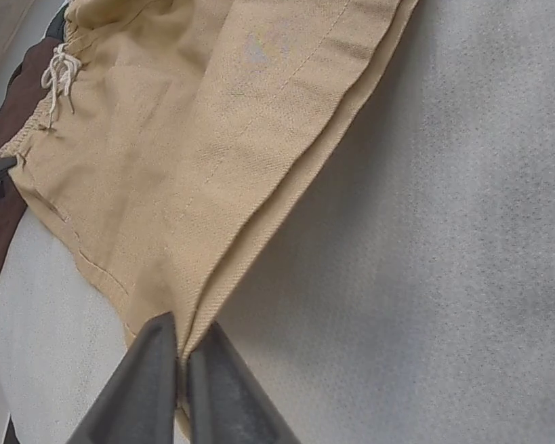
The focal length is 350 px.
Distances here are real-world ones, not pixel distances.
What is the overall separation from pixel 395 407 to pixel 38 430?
267mm

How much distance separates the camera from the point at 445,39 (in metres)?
0.115

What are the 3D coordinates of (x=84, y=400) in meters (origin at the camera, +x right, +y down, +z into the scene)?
(-0.112, 0.119, 0.195)

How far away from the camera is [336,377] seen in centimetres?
11.5

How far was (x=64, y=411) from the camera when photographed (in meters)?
0.204

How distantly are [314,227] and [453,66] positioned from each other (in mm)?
76

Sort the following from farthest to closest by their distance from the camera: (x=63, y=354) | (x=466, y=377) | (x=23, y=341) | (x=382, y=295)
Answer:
(x=23, y=341), (x=63, y=354), (x=382, y=295), (x=466, y=377)

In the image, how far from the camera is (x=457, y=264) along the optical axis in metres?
0.102

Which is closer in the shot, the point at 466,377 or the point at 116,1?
the point at 466,377

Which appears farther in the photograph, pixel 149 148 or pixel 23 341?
pixel 23 341

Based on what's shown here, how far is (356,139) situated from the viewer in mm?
132

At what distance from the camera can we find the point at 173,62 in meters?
0.207

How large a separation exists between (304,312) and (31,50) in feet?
2.163

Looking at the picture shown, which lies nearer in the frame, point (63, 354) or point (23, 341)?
point (63, 354)

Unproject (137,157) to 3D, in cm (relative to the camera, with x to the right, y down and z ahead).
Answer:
(-8.5, -3.8, 20.2)

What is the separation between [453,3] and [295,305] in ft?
0.411

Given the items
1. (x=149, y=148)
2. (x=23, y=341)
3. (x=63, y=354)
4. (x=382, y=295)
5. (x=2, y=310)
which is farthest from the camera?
(x=2, y=310)

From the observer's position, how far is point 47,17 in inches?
30.93

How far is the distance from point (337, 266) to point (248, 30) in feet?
0.300

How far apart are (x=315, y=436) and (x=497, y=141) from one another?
0.105 m

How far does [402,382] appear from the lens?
0.338ft

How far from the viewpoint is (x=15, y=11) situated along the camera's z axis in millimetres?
705

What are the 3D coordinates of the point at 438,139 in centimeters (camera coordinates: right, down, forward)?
(5.4, -2.4, 11.3)
